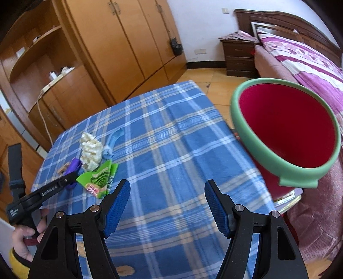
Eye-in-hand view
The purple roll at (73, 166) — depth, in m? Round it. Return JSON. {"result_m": 0.23}
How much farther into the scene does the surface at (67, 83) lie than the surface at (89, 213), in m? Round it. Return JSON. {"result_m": 0.50}
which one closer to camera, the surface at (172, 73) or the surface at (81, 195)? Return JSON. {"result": "surface at (81, 195)"}
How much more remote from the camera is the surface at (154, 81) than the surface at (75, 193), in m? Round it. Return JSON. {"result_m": 0.99}
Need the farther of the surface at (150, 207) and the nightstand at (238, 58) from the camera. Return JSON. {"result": "nightstand at (238, 58)"}
